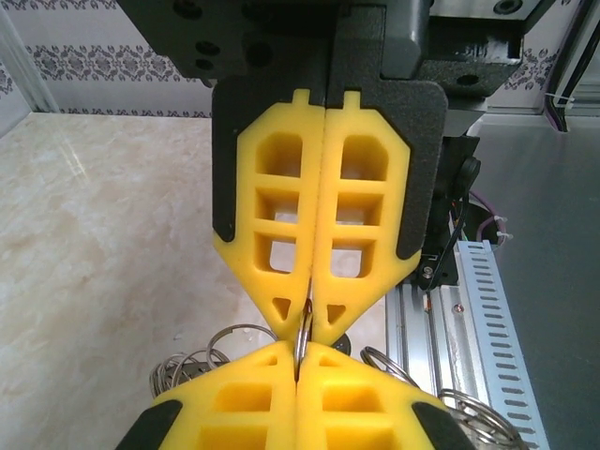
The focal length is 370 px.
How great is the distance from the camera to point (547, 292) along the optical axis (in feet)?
1.313

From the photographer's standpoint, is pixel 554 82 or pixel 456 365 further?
pixel 554 82

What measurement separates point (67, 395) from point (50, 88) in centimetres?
71.1

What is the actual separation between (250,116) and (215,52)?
0.094ft

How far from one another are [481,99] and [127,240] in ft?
1.531

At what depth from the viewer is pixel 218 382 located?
7.2 cm

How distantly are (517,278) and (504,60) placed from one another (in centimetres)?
38.6

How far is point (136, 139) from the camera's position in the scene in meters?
0.662

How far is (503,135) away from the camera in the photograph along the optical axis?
60.9cm

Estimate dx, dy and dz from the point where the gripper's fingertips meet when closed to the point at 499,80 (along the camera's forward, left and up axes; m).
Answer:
(0.013, -0.059, 0.078)

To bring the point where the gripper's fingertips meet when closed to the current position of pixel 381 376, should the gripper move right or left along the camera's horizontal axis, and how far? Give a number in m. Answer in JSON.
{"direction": "right", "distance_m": 0.017}

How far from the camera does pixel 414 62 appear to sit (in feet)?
0.263

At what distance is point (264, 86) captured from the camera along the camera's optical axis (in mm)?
84

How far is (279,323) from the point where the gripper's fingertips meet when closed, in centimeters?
1.1

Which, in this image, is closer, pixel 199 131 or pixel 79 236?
pixel 79 236

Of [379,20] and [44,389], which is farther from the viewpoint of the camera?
[44,389]

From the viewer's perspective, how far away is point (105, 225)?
510 mm

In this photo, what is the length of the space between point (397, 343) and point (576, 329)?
0.183 m

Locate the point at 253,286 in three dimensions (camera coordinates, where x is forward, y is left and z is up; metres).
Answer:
(0.095, 0.010, -0.015)

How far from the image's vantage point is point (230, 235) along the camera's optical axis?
0.092 metres

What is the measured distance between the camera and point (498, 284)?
41.0cm

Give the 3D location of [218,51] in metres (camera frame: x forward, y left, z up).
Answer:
(0.100, 0.020, 0.048)

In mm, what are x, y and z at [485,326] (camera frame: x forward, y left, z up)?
(376, -197, -101)

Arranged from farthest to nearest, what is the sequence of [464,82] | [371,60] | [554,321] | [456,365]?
[554,321] > [456,365] > [464,82] > [371,60]

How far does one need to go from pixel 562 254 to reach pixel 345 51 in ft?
1.559

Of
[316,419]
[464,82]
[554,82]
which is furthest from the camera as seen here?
[554,82]

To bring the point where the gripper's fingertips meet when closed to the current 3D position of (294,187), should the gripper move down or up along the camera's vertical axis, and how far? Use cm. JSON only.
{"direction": "up", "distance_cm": 4.4}
